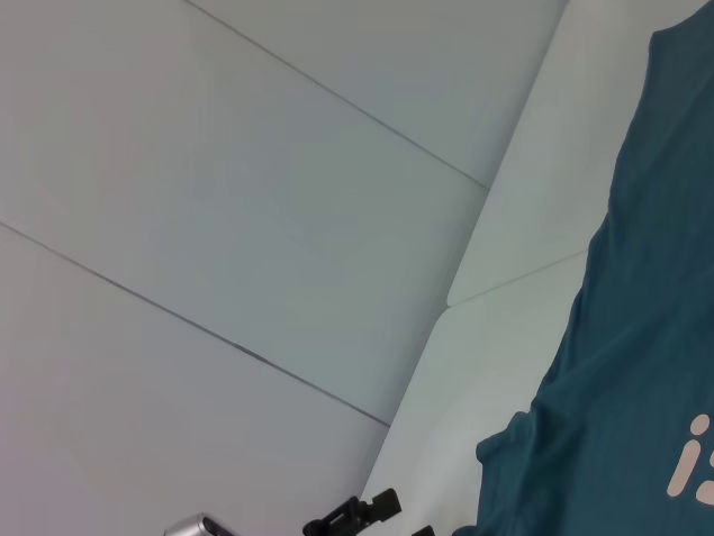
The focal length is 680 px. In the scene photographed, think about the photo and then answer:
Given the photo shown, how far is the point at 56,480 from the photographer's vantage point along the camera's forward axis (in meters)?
0.824

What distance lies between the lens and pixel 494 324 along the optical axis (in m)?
0.764

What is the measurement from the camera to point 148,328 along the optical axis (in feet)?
2.899

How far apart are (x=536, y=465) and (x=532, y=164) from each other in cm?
50.0

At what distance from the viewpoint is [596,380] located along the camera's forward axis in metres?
0.510

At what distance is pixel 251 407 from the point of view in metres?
0.908

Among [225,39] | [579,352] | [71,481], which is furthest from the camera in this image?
[225,39]

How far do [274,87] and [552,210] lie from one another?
0.448 m

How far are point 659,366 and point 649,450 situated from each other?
0.059 meters

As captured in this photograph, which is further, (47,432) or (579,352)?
(47,432)

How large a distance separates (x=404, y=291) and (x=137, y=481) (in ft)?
1.438

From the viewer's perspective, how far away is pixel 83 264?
871 millimetres

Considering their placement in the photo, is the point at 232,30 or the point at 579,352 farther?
the point at 232,30

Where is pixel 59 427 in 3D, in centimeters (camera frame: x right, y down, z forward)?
(-36.0, 19.3, 83.5)

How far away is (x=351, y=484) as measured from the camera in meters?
0.933

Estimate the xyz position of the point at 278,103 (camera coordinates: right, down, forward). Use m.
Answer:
(-0.113, -0.237, 0.987)

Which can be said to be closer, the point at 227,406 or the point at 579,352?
the point at 579,352

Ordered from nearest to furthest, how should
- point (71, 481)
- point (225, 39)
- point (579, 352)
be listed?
point (579, 352), point (71, 481), point (225, 39)

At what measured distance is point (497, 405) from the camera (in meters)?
0.660

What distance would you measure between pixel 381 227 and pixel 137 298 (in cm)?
35.7

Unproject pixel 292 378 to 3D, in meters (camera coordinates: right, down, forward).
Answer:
(-0.088, 0.151, 0.932)

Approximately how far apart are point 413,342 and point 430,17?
51.8 cm

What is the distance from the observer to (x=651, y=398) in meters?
0.453
